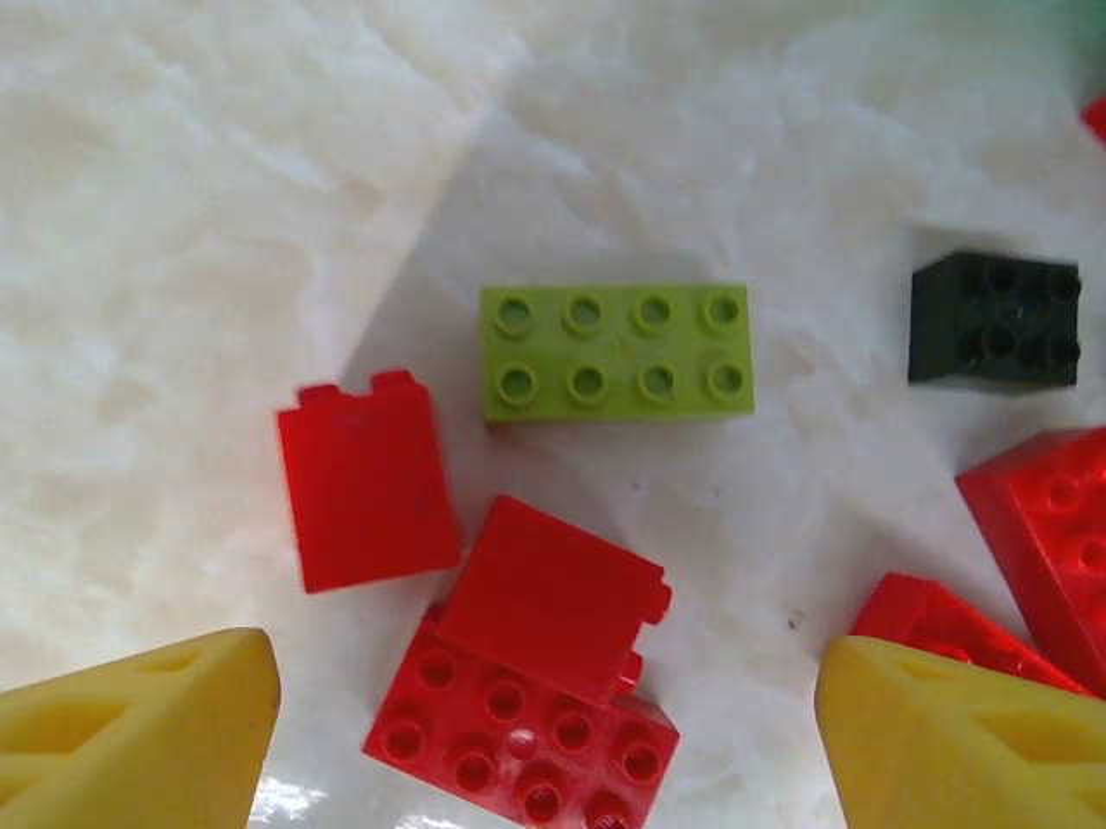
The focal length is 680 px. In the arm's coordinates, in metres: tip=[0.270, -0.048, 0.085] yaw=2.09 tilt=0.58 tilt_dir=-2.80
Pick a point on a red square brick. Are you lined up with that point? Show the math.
Red square brick: at (550, 596)
Spot straight below the gripper: (521, 613)
Error right in the image ≈ 0.006 m
Error up in the image ≈ 0.004 m
Image right, in the arm's axes = (cos(yaw), sin(yaw)) = (cos(2.09), sin(2.09)) = (-0.496, 0.868)
Image up, in the arm's axes = (-sin(yaw), cos(yaw)) = (-0.868, -0.496)
Move = error right × image right + error up × image up = 0.006 × (-0.496, 0.868) + 0.004 × (-0.868, -0.496) = (-0.006, 0.003) m
Goal = tip + move = (0.270, -0.048) + (-0.006, 0.003) = (0.264, -0.045) m
Distance to move = √((-0.006)² + 0.003²) = 0.007 m
Lined up (within 0.02 m)? 0.007 < 0.02, so yes
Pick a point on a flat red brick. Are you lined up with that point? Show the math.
Flat red brick: at (521, 741)
Spot straight below the gripper: (521, 613)
Error right in the image ≈ 0.001 m
Error up in the image ≈ -0.030 m
Image right, in the arm's axes = (cos(yaw), sin(yaw)) = (cos(2.09), sin(2.09)) = (-0.496, 0.868)
Image up, in the arm's axes = (-sin(yaw), cos(yaw)) = (-0.868, -0.496)
Move = error right × image right + error up × image up = 0.001 × (-0.496, 0.868) + (-0.030) × (-0.868, -0.496) = (0.026, 0.016) m
Goal = tip + move = (0.270, -0.048) + (0.026, 0.016) = (0.296, -0.032) m
Distance to move = √(0.026² + 0.016²) = 0.031 m
Lined up (within 0.02 m)? 0.031 ≥ 0.02, so no
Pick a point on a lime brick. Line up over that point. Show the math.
Lime brick: at (617, 354)
Spot straight below the gripper: (521, 613)
Error right in the image ≈ 0.023 m
Error up in the image ≈ 0.056 m
Image right, in the arm's axes = (cos(yaw), sin(yaw)) = (cos(2.09), sin(2.09)) = (-0.496, 0.868)
Image up, in the arm's axes = (-sin(yaw), cos(yaw)) = (-0.868, -0.496)
Move = error right × image right + error up × image up = 0.023 × (-0.496, 0.868) + 0.056 × (-0.868, -0.496) = (-0.060, -0.008) m
Goal = tip + move = (0.270, -0.048) + (-0.060, -0.008) = (0.210, -0.056) m
Distance to move = √((-0.060)² + (-0.008)²) = 0.061 m
Already lined up (within 0.02 m)? 0.061 ≥ 0.02, so no
